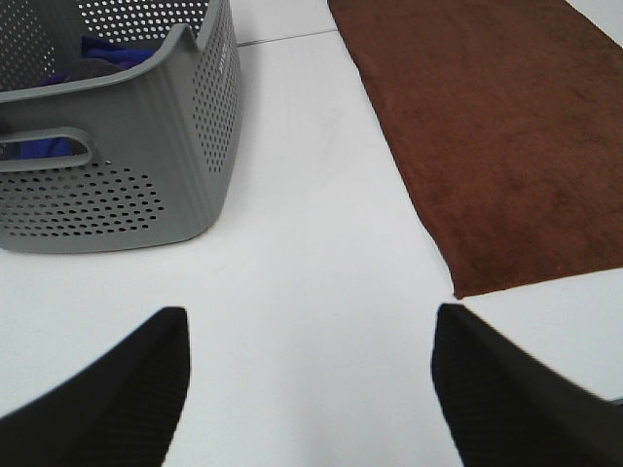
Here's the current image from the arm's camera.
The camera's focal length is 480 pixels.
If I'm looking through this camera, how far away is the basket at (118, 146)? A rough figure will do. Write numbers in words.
Three hundred sixty millimetres.

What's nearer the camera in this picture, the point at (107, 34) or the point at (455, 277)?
The point at (455, 277).

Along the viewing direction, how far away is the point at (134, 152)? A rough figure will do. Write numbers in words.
Three hundred sixty-eight millimetres.

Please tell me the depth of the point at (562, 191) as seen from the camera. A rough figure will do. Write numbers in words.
Four hundred seventy-one millimetres.

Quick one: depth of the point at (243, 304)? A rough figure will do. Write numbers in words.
Four hundred sixteen millimetres.

